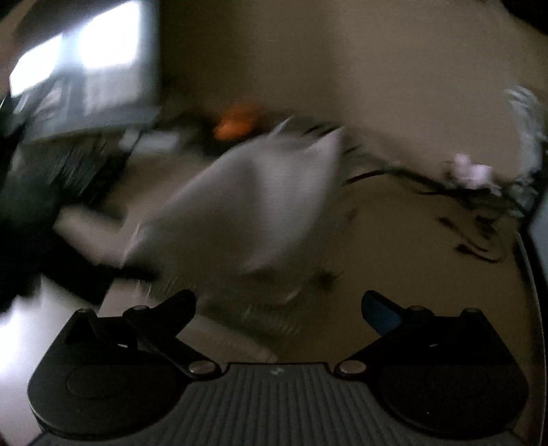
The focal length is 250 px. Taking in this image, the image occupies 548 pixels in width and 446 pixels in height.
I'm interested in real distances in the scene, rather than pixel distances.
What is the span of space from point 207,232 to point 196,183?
52 mm

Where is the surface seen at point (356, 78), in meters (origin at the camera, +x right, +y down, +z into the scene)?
(0.104, -0.199, 0.285)

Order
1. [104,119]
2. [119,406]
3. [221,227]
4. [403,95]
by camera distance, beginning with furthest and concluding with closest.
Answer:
1. [104,119]
2. [403,95]
3. [221,227]
4. [119,406]

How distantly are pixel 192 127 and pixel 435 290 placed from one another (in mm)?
438

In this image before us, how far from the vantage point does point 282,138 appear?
0.817 feet

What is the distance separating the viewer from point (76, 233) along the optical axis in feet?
0.89

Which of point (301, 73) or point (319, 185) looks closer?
point (319, 185)

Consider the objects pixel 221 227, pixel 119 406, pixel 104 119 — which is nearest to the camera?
pixel 119 406

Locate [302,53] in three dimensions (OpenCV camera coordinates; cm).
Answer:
(3.4, -24.2, 29.0)

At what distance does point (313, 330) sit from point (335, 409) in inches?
6.06

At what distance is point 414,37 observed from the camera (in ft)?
0.70

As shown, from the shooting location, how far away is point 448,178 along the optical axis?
28.1cm

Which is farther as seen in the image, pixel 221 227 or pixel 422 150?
pixel 422 150

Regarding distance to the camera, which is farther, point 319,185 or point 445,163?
point 445,163

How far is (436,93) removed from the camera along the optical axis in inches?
9.67

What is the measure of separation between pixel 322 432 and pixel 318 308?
0.17 m

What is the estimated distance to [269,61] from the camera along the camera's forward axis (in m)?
0.32

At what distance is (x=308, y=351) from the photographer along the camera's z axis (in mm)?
174

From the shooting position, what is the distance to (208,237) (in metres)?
0.17

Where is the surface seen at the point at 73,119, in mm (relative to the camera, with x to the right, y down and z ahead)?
(-407, -220, 352)

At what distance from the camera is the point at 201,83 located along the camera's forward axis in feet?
1.24

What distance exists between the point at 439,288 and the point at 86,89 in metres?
0.58

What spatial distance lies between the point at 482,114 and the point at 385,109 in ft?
0.46
